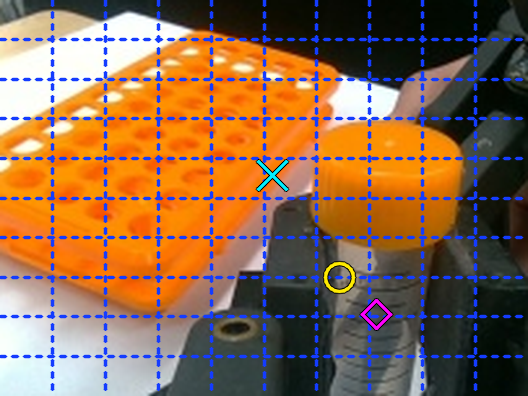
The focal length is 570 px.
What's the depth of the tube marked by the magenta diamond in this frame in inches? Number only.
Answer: 3.5
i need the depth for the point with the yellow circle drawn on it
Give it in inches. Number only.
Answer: 3.5
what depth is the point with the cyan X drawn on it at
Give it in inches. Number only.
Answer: 13.2
